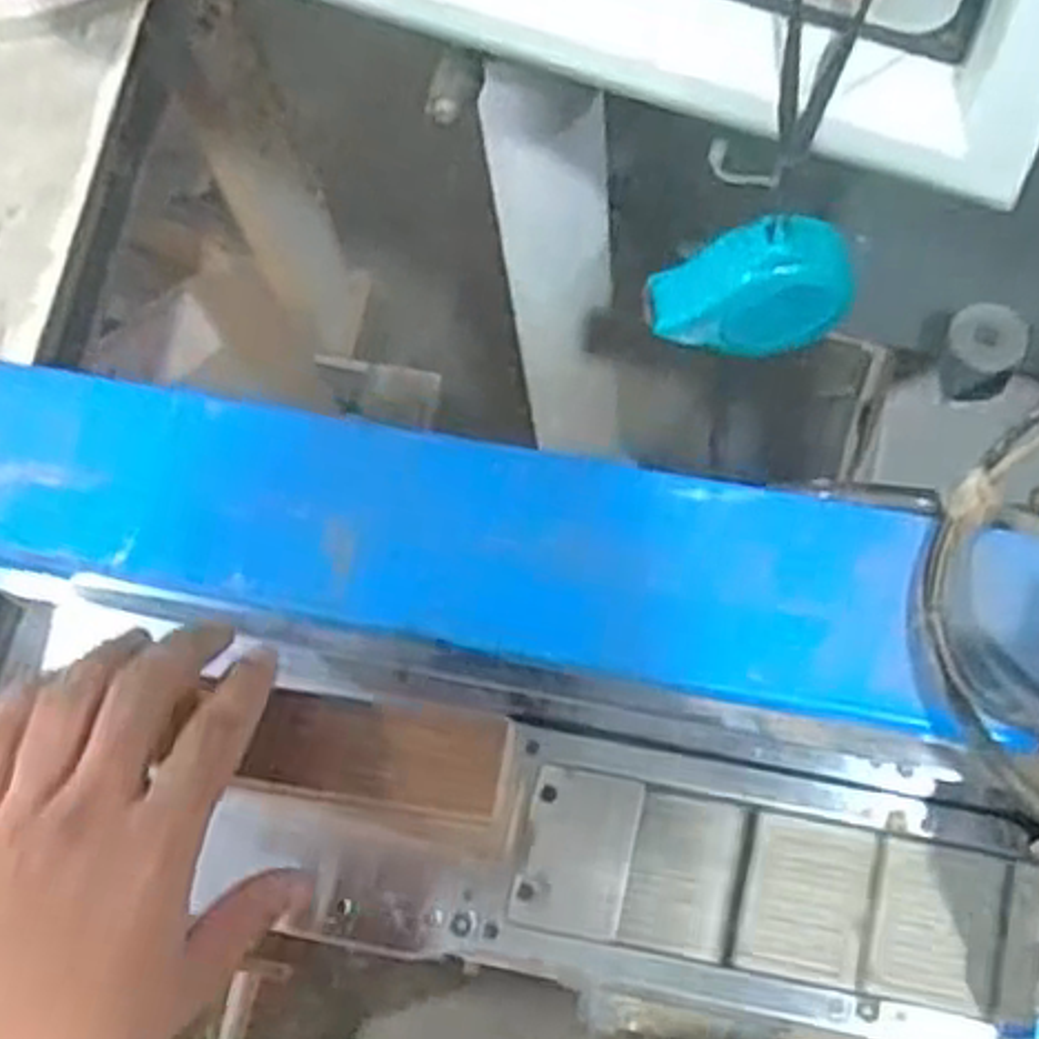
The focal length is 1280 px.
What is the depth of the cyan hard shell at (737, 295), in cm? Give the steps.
Endpoints: (645, 303), (854, 274)
Physical size ≈ 8.3 cm
Size in the image = √((854 − 645)² + (303 − 274)²) = 211 px
Distance = focal length × physical size ÷ size in the image = 1280 × 8.3 ÷ 211 = 50.4 cm
